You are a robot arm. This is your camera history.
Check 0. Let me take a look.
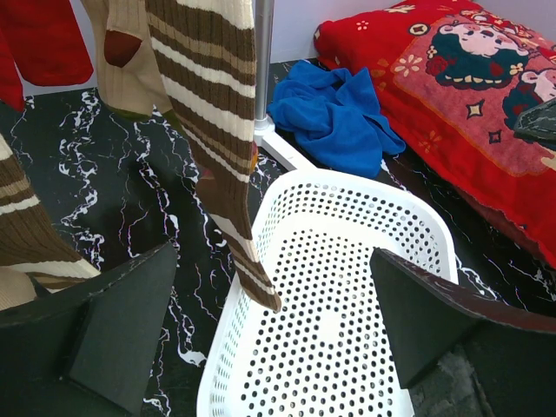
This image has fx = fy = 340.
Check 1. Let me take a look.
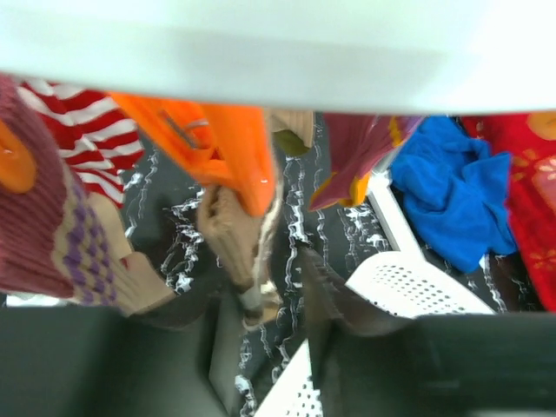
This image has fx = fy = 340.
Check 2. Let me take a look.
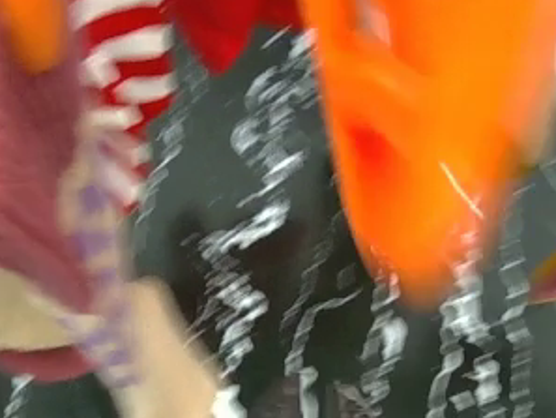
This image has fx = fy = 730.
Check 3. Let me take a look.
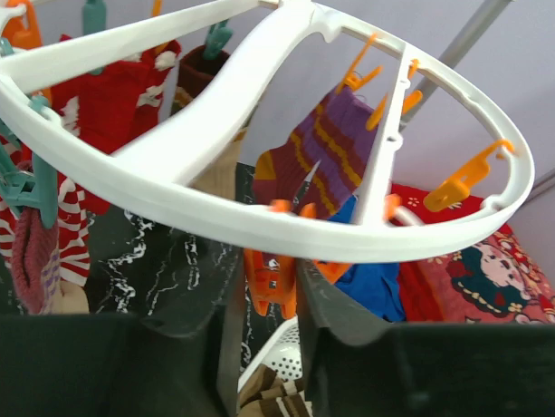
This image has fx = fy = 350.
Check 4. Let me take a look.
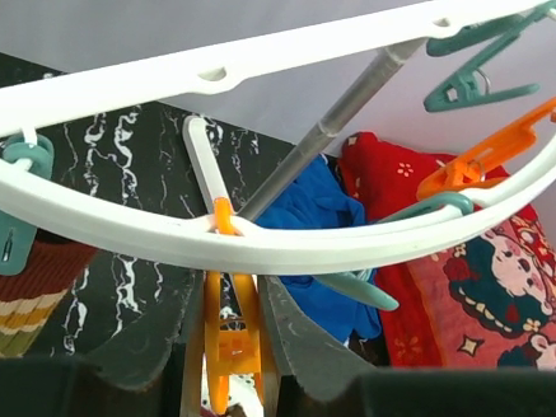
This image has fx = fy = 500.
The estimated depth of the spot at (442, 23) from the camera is 21.0 centimetres.
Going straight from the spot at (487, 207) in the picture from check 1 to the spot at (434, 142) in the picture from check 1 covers 15.9 centimetres.
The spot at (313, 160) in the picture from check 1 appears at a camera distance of 60.1 centimetres.
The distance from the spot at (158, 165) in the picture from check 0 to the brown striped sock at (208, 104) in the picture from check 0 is 38.1 centimetres.
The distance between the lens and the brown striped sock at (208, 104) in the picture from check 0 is 18.9 centimetres.
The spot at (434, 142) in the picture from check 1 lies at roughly 65.3 centimetres from the camera.
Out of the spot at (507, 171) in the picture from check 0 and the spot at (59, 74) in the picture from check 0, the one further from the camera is the spot at (507, 171) in the picture from check 0.
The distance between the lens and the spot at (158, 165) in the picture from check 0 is 53.7 centimetres.
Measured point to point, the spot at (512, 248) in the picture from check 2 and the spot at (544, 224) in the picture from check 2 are 3.8 centimetres apart.
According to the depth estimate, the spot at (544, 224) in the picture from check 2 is 56.7 centimetres from the camera.
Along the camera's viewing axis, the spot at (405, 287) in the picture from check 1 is 48.3 centimetres out.
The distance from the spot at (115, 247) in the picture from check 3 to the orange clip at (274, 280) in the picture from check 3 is 49.8 centimetres.
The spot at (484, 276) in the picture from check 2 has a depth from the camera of 53.7 centimetres.
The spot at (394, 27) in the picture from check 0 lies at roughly 63.8 centimetres from the camera.
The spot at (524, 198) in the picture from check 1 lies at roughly 58.1 centimetres from the camera.
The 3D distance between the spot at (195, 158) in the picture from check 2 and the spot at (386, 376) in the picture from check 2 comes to 21.9 centimetres.
